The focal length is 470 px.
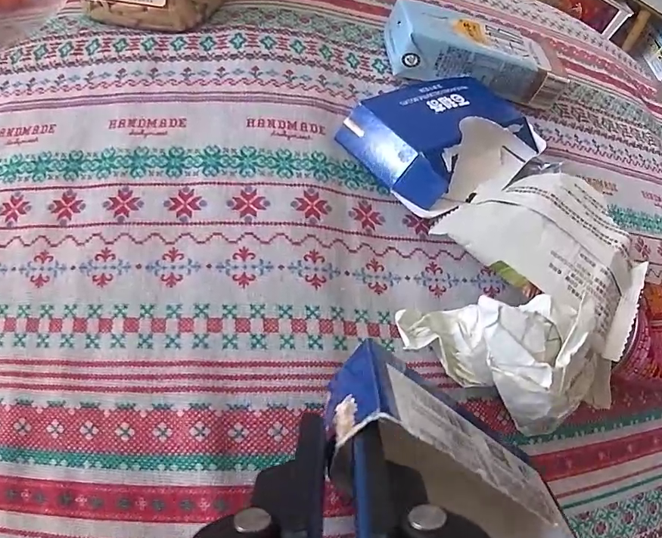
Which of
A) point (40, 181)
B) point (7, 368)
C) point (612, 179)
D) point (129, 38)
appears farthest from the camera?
point (612, 179)

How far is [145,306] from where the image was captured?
6.95 inches

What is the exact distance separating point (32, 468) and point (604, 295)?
244 millimetres

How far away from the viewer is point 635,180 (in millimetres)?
299

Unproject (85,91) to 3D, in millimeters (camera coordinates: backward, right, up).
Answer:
(-219, -135, 101)

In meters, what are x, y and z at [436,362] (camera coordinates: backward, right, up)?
(-0.196, 0.046, -0.040)

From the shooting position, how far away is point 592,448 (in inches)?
7.68

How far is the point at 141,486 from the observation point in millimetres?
145

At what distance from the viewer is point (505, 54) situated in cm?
25.9

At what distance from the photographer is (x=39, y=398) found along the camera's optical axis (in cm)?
15.1

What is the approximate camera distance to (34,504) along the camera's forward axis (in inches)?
5.19

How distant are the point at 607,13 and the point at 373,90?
125.3cm

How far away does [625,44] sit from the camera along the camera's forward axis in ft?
3.691

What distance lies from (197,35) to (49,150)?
0.116 metres

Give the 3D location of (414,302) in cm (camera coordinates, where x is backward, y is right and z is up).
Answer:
(-20.9, 3.8, -1.5)

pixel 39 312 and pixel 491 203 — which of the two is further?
pixel 491 203

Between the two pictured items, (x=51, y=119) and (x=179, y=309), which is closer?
(x=179, y=309)

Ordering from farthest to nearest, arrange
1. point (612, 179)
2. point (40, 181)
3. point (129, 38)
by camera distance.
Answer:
point (612, 179)
point (129, 38)
point (40, 181)

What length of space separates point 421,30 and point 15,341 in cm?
26.2

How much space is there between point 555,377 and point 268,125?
0.176 meters

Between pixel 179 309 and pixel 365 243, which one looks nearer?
pixel 179 309

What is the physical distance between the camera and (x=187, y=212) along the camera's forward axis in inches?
7.84
